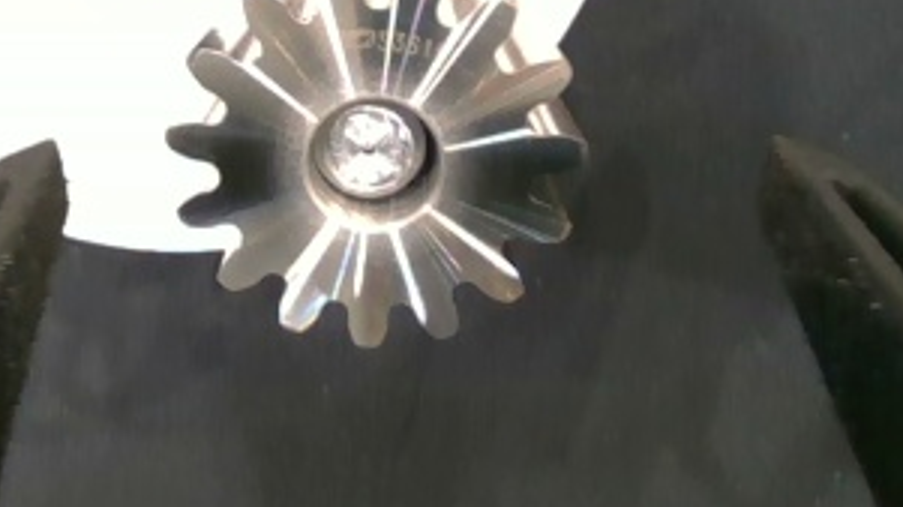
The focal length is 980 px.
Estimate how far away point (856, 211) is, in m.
0.109
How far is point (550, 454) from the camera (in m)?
0.177
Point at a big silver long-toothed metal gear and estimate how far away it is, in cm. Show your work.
Location: (379, 139)
Edges: (214, 111), (554, 185)
Size in pixels = sqrt((554 - 214)^2 + (185 - 111)^2) = 348 px
Actual size ≈ 4.0 cm
Distance from the camera = focal length * actual size / size in pixels = 980 * 4.0 / 348 = 11.3 cm
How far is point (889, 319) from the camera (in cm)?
9.6
